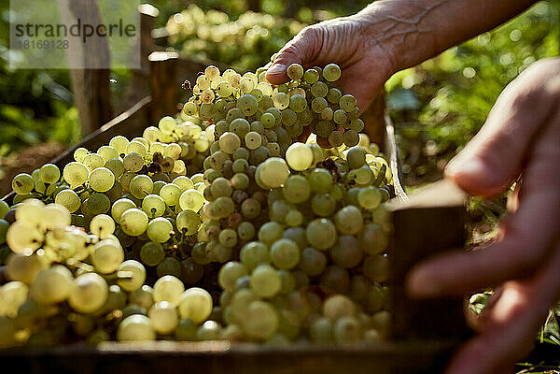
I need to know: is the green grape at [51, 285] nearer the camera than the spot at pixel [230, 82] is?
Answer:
Yep
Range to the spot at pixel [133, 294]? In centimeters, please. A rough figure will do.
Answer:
The spot at pixel [133, 294] sits about 27 centimeters away.
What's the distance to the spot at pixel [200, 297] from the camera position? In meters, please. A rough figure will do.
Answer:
The camera is 0.26 meters from the spot at pixel [200, 297].
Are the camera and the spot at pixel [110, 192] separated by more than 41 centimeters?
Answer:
Nope
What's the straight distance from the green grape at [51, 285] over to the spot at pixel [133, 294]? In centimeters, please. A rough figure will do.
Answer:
I get 3 centimeters.
